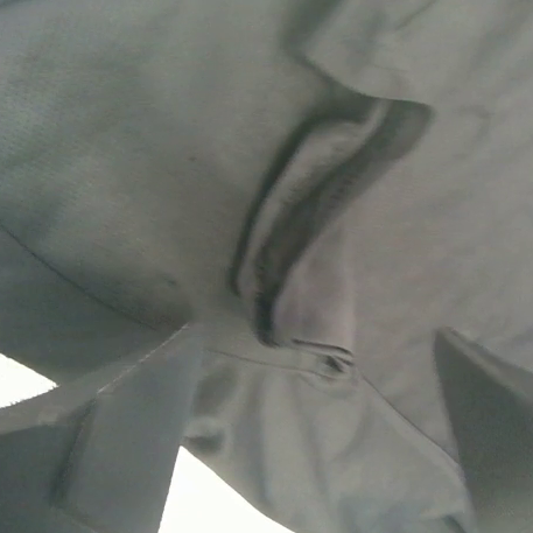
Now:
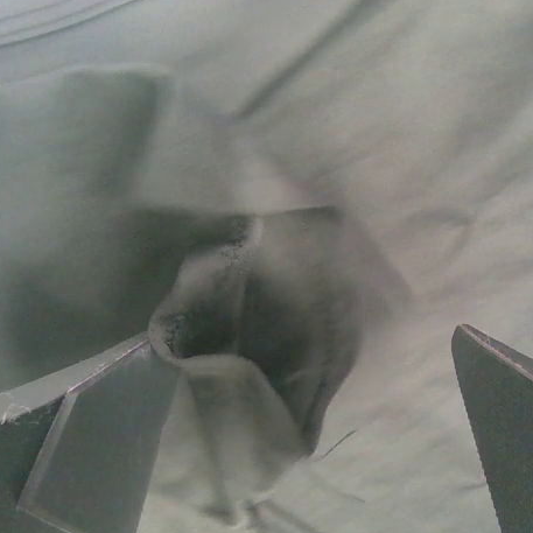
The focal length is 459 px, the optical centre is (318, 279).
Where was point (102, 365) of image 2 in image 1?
on the gripper
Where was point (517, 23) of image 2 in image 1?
[275, 135]
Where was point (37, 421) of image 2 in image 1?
on the gripper
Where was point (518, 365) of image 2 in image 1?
on the gripper
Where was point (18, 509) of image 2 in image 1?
on the gripper
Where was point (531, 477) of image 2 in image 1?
on the gripper
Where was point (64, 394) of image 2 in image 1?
on the gripper
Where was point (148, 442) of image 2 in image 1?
on the gripper
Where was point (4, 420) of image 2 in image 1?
on the gripper
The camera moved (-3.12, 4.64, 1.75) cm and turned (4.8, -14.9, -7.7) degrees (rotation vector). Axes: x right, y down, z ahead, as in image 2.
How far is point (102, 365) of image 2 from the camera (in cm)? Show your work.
Match in image 1: it moves with the camera, so can't triangulate
Estimated depth ≈ 10.4 cm
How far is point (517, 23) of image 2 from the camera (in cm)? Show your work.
Match in image 1: (275, 135)
Lens distortion: small
Without the rotation = (275, 135) rotated by (-4.8, 14.9, 7.7) degrees = (412, 178)
Shift in y = 178 - 23 = 155 px
Pixels from centre = 178 - 279 = -101 px
Depth = (focal length * move down - pixels from centre * move ahead) / shift = (459 * 4.64 - (-101) * 1.75) / 155 = (2129.76 - (-176.75)) / 155 = 2306.51 / 155 = 14.9 cm
